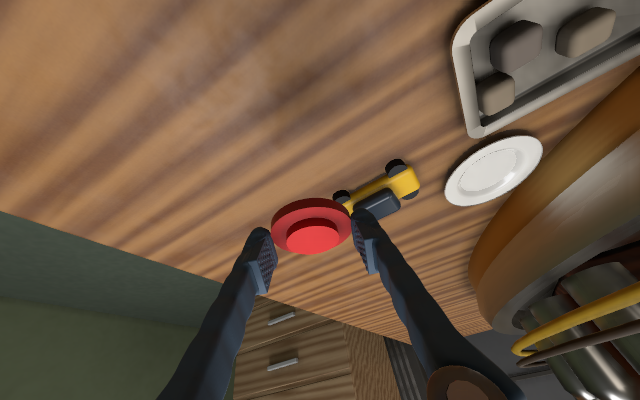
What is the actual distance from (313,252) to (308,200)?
4.8cm

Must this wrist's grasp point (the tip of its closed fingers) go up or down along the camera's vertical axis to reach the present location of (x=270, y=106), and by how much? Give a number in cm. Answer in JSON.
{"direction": "up", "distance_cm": 12.7}

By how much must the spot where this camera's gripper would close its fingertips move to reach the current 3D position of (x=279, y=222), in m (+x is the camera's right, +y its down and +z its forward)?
(-0.022, -0.013, -0.018)

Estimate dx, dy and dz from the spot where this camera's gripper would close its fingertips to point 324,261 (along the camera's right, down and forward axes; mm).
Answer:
(15, 106, 336)

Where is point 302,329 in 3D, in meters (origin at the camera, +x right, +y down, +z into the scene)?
(-0.107, 0.791, 1.425)

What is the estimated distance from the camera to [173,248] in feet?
1.31

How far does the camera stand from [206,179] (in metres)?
0.30

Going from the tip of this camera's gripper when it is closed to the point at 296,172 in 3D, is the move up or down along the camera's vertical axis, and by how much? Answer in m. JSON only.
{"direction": "up", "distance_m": 0.066}

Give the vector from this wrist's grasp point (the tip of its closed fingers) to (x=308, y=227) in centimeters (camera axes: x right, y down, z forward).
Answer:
(-0.2, -1.1, -2.1)

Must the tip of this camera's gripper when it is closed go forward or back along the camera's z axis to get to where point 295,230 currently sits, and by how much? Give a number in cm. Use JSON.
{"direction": "back", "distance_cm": 1.9}

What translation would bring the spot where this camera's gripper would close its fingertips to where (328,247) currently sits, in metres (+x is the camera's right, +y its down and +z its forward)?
(0.012, 0.007, 0.002)

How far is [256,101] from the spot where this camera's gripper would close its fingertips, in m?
0.16

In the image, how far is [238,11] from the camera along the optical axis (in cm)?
18.7

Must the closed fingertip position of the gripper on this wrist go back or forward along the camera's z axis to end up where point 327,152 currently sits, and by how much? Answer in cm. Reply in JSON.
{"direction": "forward", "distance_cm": 12.5}

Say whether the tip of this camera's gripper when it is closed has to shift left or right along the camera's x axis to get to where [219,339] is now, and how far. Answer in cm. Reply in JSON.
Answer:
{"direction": "left", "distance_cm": 3.5}

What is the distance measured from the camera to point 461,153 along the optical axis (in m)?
0.33

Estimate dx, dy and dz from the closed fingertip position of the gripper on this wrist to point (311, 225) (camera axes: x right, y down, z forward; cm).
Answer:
(0.0, -1.2, -2.1)

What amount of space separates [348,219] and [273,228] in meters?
0.05

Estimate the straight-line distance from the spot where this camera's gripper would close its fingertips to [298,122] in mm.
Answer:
148

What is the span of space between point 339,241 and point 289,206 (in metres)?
0.06
